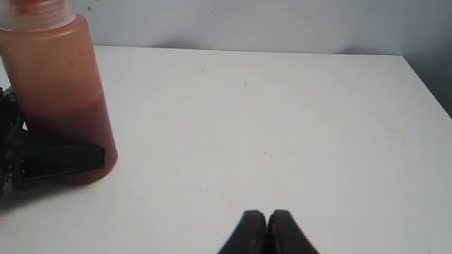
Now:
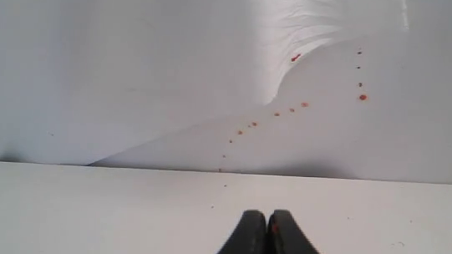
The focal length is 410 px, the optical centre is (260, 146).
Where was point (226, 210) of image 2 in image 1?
hidden
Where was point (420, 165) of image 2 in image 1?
[266, 39]
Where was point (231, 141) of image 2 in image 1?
[89, 8]
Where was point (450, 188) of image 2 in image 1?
[289, 59]
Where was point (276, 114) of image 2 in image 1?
out of view
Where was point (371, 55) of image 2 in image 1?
out of view
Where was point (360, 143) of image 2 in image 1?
[214, 15]
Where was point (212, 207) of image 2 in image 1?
hidden
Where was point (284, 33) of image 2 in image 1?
out of view
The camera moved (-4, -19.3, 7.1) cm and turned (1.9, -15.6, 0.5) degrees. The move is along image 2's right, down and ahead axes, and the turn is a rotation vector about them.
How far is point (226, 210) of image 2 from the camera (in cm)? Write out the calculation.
Match in image 1: hidden, so can't triangulate
Estimated depth: about 61.6 cm
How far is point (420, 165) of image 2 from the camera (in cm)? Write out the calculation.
Match in image 1: (266, 39)
Lens distortion: small
Without the rotation = (266, 39) rotated by (-1.9, 15.6, -0.5) degrees = (380, 49)
Shift in y = 49 - 165 = -116 px
Pixels from centre = 49 - 146 = -97 px
Depth = (focal length * move down - pixels from centre * move ahead) / shift = (410 * (-19.3) - (-97) * 7.1) / (-116) = (-7913 - (-688.7)) / (-116) = -7224.3 / (-116) = 62.3 cm
